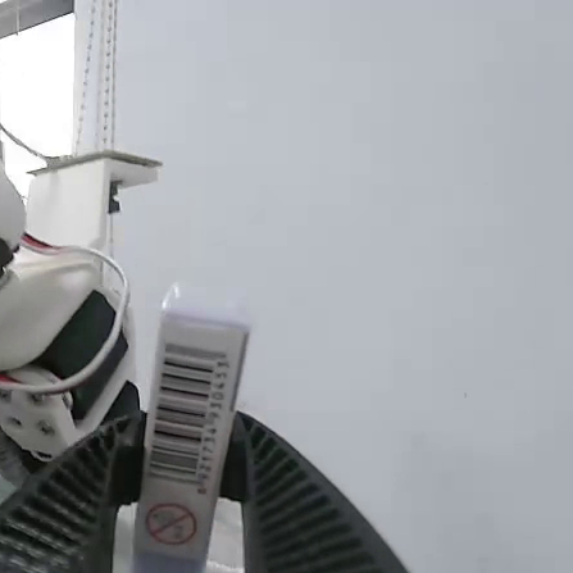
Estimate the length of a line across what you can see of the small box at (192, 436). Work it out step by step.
Real span ≈ 1.6 cm
Endpoints: (146, 429), (227, 442)
Span in pixels = √((227 - 146)² + (442 - 429)²) = 82 px
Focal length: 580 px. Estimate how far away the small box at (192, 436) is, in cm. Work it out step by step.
Distance from the camera = focal length × real span / span in pixels = 580 × 1.6 / 82 = 11.3 cm
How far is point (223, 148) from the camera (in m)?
0.51
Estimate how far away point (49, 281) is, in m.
0.17
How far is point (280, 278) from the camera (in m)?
0.46
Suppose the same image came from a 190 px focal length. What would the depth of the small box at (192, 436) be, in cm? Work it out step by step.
Distance from the camera = focal length × real span / span in pixels = 190 × 1.6 / 82 = 3.7 cm
